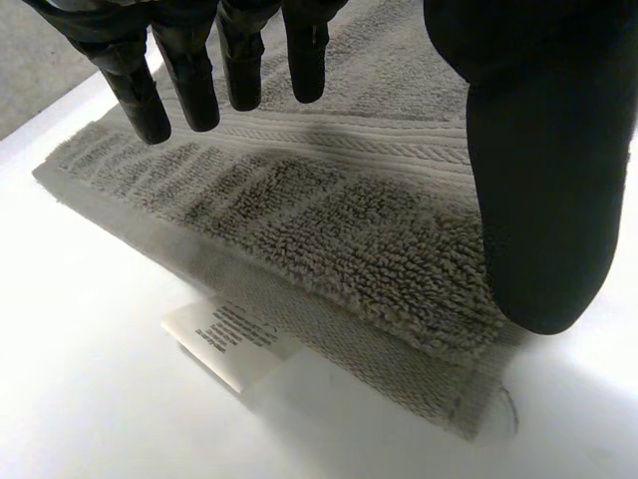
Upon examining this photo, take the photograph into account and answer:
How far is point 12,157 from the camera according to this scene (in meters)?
0.50

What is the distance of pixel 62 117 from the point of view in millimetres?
526

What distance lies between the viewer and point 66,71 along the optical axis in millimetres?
581

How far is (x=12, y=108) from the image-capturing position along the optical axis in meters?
0.56

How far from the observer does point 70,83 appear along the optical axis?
0.59 metres

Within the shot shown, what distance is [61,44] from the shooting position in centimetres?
56.6
